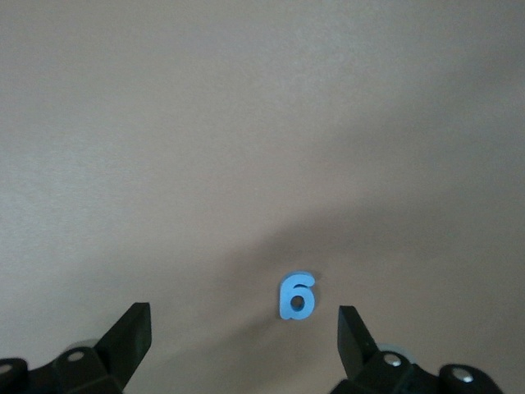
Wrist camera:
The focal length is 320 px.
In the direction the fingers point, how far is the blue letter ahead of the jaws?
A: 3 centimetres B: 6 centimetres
B
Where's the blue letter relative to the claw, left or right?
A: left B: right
B
